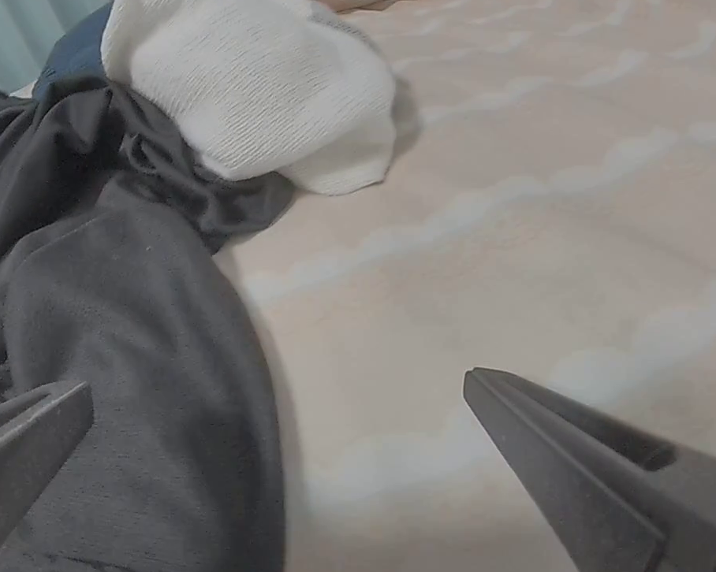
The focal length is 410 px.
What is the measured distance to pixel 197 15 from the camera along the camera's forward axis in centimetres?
14.8

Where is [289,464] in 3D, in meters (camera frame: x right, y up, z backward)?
(-0.017, -0.049, -0.111)

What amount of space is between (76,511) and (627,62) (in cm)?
32.5

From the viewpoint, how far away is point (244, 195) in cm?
17.8

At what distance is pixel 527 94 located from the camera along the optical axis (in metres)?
0.206

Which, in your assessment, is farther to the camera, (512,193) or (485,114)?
(485,114)

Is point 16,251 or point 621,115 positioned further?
point 621,115

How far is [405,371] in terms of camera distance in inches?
4.87

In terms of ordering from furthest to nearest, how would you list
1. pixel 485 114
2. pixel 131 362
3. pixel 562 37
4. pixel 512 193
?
1. pixel 562 37
2. pixel 485 114
3. pixel 512 193
4. pixel 131 362

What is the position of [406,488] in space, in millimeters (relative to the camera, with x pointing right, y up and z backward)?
(13, -50, -102)

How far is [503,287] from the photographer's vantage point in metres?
0.134

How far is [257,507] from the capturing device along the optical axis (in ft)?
0.330

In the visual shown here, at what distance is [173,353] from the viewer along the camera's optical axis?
119 mm

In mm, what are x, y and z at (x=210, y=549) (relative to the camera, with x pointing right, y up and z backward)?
(-30, -62, -86)

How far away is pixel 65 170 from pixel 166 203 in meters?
0.064

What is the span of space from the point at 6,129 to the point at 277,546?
0.271 meters

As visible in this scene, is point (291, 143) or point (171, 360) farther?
point (291, 143)

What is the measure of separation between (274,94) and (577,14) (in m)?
0.270

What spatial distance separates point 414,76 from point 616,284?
186 millimetres

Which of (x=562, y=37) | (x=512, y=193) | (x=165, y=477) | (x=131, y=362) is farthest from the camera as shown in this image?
(x=562, y=37)

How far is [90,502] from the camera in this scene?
0.092 m

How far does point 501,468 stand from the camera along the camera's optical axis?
3.96 inches
